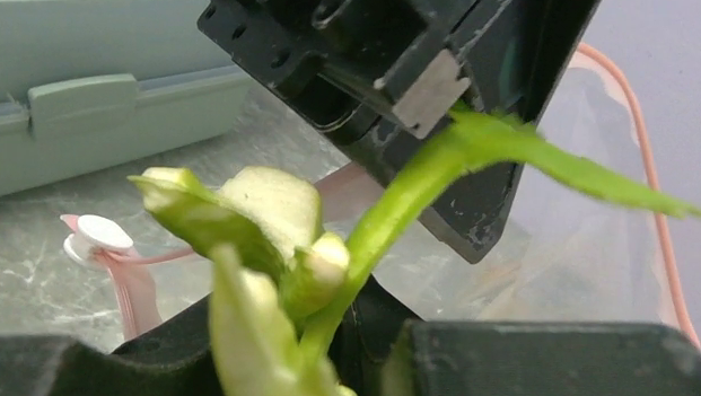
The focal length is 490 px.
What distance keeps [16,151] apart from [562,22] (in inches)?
17.83

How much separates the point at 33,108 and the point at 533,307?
0.58m

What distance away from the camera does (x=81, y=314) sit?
40.6 cm

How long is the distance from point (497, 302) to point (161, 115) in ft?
1.47

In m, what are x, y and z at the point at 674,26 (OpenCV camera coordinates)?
(0.355, -0.188, 0.548)

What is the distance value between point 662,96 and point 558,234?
0.732 ft

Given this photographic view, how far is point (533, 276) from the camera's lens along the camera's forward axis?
2.185 ft

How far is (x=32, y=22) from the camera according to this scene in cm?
35.5

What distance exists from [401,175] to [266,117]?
614 mm

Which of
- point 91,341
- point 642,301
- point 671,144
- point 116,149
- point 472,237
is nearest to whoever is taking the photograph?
point 472,237

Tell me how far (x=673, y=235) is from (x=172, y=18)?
623 mm

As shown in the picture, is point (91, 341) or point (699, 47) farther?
point (699, 47)

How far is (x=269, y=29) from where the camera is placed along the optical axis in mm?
80

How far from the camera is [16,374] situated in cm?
3.1

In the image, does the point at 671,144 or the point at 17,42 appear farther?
the point at 671,144

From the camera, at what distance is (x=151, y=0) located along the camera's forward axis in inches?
16.17

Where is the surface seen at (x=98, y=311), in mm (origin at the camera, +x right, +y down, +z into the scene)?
(-219, 99, 414)

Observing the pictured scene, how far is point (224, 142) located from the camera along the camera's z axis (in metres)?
0.62

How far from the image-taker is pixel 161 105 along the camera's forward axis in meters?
0.49

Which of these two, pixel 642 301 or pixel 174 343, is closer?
pixel 174 343

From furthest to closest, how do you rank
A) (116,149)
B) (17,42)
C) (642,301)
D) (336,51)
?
(642,301), (116,149), (17,42), (336,51)

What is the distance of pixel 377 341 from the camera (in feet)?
0.25

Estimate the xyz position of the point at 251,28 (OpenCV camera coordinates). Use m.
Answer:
(-0.018, -0.030, 0.085)
